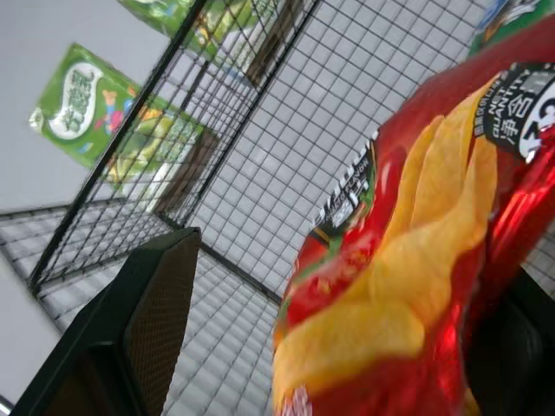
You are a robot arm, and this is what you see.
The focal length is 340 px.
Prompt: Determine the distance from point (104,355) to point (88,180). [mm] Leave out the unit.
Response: 111

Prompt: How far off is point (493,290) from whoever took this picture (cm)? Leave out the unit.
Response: 6.7

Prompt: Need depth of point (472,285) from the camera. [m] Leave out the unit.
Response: 0.066

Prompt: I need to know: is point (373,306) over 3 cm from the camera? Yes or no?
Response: yes

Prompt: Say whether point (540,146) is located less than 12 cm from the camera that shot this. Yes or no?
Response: yes

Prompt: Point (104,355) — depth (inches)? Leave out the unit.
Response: 2.3

